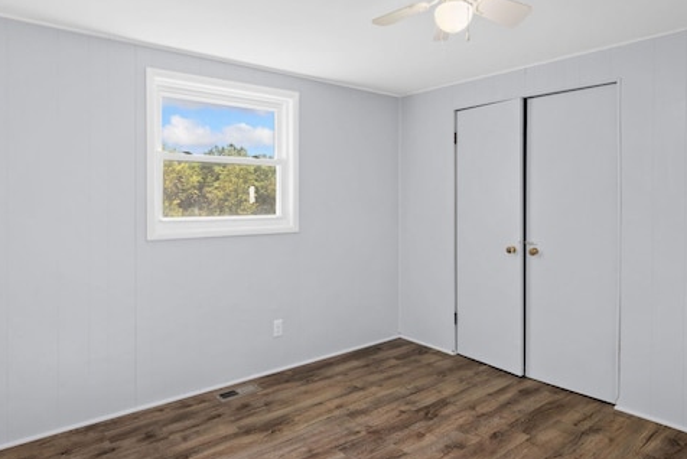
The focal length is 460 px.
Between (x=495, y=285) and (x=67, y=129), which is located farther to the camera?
(x=495, y=285)

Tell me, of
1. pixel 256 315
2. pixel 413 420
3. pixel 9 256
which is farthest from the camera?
pixel 256 315

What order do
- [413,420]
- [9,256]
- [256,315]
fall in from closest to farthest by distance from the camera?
[9,256]
[413,420]
[256,315]

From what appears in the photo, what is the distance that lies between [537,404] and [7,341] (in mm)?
3278

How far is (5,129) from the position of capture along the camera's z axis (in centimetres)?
245

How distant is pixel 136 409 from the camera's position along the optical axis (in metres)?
3.01

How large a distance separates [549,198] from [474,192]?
636mm

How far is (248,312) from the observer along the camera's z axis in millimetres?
3544

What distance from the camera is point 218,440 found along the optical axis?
269 cm

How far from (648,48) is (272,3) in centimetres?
235

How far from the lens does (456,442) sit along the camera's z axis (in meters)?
2.73

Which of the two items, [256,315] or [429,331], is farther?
[429,331]

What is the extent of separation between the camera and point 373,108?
14.1 ft

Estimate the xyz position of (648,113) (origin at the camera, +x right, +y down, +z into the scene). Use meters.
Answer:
(1.91, -0.73, 2.95)

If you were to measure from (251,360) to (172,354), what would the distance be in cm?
64

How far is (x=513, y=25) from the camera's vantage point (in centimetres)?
207

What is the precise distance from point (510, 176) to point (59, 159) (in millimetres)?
3145

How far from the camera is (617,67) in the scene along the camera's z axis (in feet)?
10.1

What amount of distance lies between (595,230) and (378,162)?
6.21 ft

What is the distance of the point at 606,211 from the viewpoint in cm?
320

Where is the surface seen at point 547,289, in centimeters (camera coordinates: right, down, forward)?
(152, 44, 354)

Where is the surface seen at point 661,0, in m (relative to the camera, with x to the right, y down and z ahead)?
(1.62, -1.17, 2.38)

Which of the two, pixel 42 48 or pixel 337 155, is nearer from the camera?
pixel 42 48
